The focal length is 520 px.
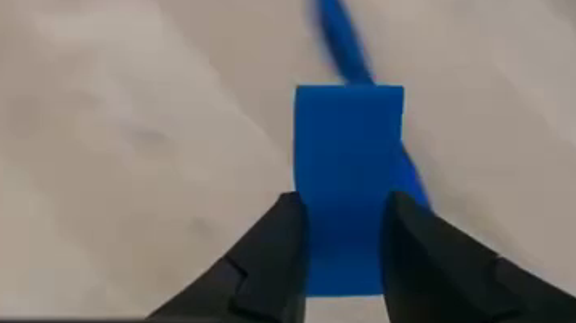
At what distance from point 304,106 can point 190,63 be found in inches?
5.62

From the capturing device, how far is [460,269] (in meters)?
0.07

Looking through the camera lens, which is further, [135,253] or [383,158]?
[135,253]

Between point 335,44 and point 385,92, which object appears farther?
point 335,44

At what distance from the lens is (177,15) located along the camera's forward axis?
9.00 inches

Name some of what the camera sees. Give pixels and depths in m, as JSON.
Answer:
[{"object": "blue eraser", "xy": [348, 185], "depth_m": 0.100}, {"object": "blue pen", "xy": [338, 21], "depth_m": 0.229}]

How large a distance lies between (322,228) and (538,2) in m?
0.19

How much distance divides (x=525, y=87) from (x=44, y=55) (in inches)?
8.45

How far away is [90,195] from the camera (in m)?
0.23

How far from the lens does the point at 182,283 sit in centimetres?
23.0

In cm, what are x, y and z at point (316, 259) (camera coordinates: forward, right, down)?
(10.0, 0.5, 1.8)

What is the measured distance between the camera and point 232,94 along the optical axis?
0.23 metres

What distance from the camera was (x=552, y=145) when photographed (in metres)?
0.23

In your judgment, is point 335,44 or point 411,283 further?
point 335,44

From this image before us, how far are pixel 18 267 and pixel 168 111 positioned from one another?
0.306ft

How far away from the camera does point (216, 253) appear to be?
230 millimetres

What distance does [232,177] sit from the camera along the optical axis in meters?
0.23

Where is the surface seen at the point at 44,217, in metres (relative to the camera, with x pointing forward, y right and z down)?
(0.229, -0.106, 0.024)
